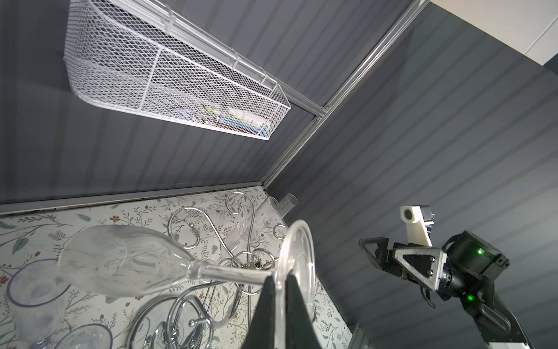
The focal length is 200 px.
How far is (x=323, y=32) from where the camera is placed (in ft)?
1.790

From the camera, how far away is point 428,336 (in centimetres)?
68.3

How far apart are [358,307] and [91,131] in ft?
3.381

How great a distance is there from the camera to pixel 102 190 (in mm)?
530

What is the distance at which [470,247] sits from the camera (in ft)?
1.215

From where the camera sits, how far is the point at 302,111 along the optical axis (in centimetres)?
79.1

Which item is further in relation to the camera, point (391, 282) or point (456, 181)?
point (391, 282)

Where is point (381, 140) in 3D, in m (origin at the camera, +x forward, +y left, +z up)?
(0.752, -0.394, 0.123)

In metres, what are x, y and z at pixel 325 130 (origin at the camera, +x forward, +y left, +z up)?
(0.885, -0.210, 0.187)

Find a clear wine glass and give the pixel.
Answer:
(121, 262)

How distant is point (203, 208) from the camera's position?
27.54 inches

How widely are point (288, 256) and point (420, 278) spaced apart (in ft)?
1.138

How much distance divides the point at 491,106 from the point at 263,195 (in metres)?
0.861

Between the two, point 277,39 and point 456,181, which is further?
point 456,181

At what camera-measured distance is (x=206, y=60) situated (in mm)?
388

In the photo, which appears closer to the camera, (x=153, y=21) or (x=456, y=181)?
(x=153, y=21)

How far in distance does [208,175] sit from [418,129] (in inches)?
30.73

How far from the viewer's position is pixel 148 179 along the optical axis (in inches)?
23.51
